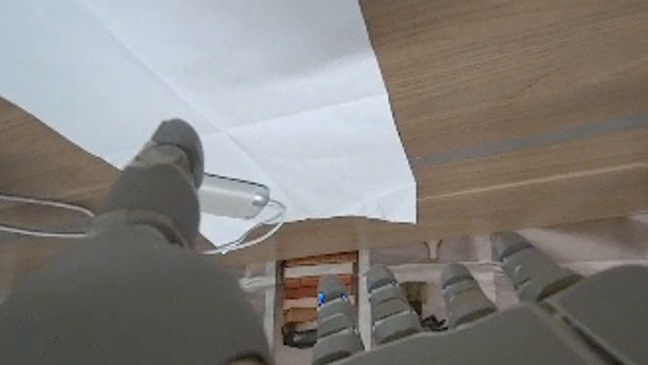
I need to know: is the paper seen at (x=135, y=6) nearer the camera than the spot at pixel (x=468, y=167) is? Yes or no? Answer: Yes
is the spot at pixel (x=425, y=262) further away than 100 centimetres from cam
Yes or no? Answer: No
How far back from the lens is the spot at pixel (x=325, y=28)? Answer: 29.2 centimetres
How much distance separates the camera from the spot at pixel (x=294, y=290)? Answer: 74.5 centimetres
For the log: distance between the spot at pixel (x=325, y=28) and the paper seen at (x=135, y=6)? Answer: 11.5 centimetres
